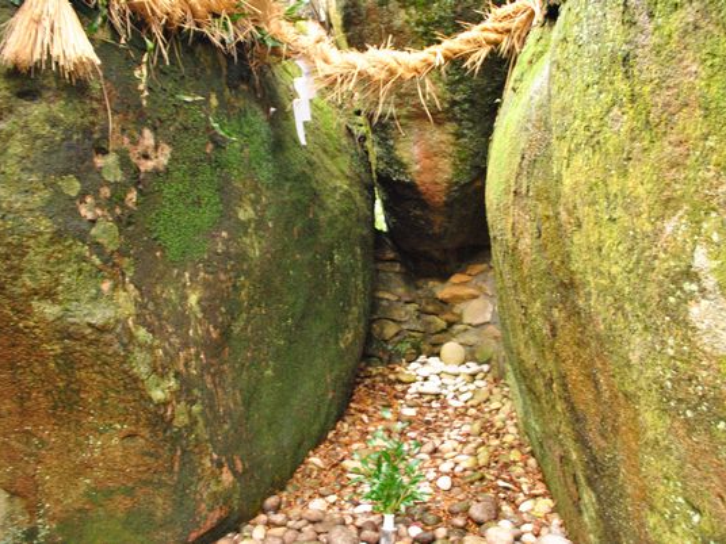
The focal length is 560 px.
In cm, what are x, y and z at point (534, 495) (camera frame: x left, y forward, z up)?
(-60, 197, -78)

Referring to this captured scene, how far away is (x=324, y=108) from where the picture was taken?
2.88 m

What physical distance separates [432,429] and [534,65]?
1.58 meters

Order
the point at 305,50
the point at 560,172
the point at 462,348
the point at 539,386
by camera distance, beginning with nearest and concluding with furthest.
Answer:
the point at 560,172 → the point at 539,386 → the point at 305,50 → the point at 462,348

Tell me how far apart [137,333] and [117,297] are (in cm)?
12

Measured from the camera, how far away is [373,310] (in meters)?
3.19

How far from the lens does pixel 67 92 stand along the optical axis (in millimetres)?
1542

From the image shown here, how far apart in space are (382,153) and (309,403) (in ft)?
4.36

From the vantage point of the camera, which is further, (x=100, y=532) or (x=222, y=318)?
(x=222, y=318)

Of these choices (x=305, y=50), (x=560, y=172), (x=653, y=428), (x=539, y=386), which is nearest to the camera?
(x=653, y=428)

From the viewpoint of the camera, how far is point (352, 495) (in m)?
2.08

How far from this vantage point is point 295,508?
204cm

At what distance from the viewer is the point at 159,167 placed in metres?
1.76

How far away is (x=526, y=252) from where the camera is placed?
5.67 feet

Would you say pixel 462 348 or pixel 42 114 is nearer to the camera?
pixel 42 114

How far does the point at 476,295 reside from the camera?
3.12 metres

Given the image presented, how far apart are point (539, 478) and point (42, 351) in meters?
1.69

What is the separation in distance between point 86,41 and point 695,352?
5.17 ft

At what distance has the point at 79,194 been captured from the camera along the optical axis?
61.0 inches

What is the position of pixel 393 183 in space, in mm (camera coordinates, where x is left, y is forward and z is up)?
(-159, 2931, 461)

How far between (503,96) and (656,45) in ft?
5.00

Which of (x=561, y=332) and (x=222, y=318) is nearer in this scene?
(x=561, y=332)

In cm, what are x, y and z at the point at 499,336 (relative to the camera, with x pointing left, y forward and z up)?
(-73, 300, -34)
